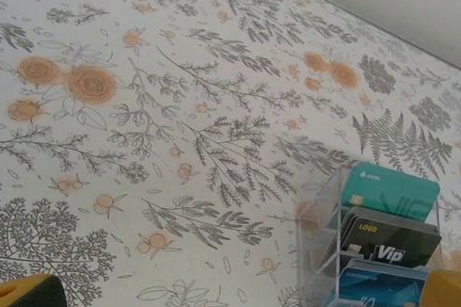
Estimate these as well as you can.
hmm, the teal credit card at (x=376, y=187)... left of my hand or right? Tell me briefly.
For the teal credit card at (x=376, y=187), it's right.
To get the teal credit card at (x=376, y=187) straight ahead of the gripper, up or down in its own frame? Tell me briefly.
You'd move down.
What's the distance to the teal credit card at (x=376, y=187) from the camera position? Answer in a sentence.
The camera is 11.6 inches from the teal credit card at (x=376, y=187).
